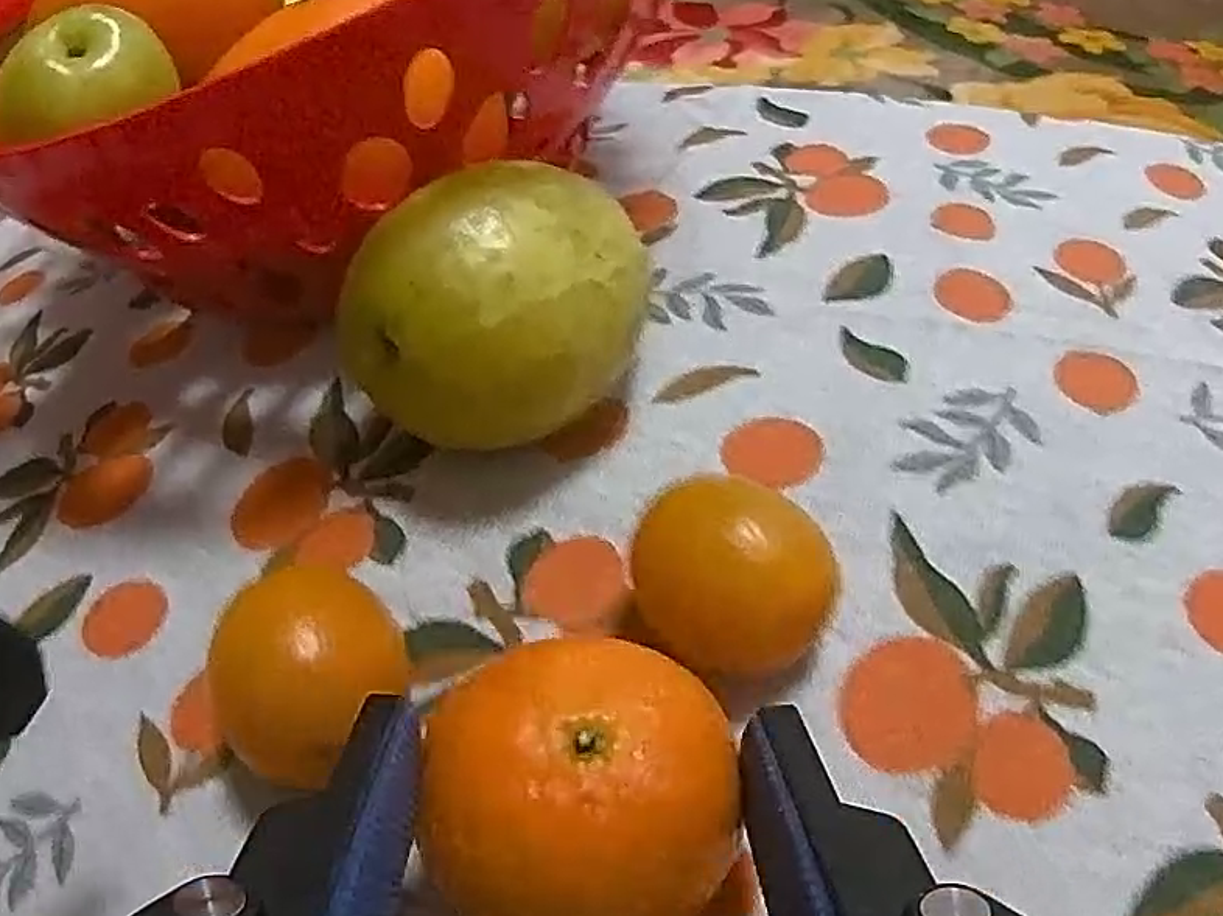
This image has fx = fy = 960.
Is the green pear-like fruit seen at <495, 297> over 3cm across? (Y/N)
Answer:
Y.
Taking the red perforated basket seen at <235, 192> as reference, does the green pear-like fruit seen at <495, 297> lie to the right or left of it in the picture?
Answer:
right
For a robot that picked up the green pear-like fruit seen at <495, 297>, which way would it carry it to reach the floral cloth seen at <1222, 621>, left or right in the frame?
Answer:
right
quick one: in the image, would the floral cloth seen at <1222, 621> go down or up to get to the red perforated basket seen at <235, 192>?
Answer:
up
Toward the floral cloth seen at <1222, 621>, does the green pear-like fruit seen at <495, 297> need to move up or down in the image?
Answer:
down
